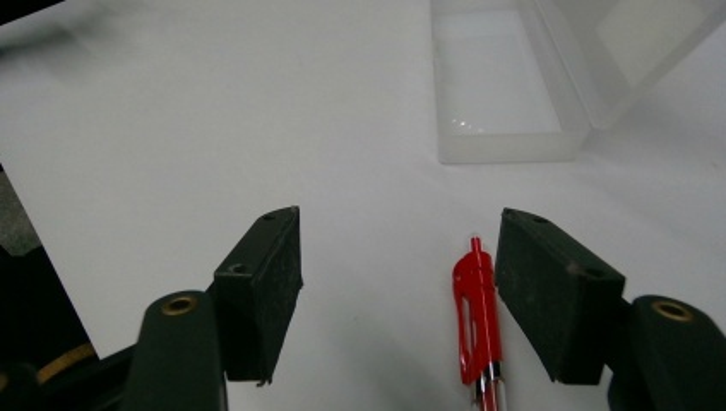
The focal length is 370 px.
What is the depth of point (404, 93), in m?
0.240
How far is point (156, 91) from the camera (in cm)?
28.7
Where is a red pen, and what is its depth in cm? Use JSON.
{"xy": [475, 291], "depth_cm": 14.4}
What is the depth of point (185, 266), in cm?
17.9
